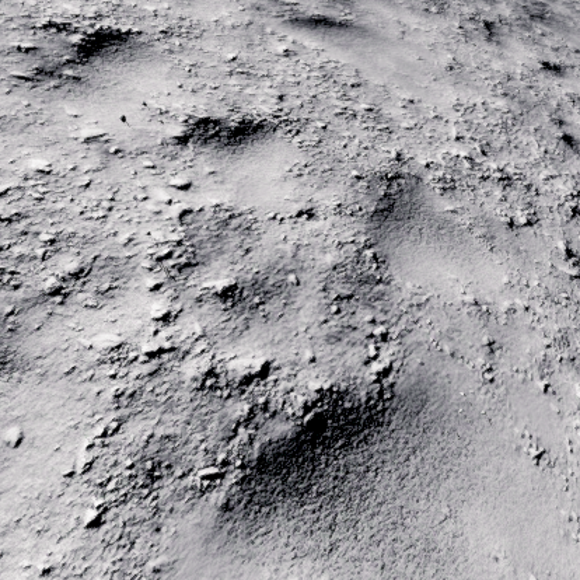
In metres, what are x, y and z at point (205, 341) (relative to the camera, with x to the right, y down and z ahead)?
(-0.35, 0.21, 1.81)

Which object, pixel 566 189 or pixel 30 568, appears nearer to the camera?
pixel 30 568

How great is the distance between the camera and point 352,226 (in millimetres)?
2638

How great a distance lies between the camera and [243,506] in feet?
4.72

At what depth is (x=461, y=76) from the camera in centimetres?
496

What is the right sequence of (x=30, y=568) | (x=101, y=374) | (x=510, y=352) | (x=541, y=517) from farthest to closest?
(x=510, y=352)
(x=541, y=517)
(x=101, y=374)
(x=30, y=568)

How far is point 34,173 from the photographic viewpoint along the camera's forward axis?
2.08 meters

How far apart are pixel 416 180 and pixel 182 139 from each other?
64.3 inches

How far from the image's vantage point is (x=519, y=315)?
8.86 ft

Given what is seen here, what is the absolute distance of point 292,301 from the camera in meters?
2.11

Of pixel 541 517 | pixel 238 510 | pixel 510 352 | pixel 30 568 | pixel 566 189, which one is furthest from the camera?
pixel 566 189

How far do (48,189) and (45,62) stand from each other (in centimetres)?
109

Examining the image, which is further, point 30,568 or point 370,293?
point 370,293

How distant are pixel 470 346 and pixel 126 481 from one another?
1.80 metres

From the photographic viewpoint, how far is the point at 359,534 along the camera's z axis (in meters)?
1.53

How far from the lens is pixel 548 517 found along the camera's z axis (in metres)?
1.89

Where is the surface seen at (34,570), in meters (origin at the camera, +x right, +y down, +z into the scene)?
(-0.69, 0.76, 1.14)

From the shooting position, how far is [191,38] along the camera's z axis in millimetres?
3409

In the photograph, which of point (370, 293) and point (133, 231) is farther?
point (370, 293)

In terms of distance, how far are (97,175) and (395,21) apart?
4.51 metres

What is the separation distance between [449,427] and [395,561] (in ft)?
2.17

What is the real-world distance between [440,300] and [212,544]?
174 cm

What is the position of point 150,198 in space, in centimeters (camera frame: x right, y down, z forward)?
(-70, -45, 223)
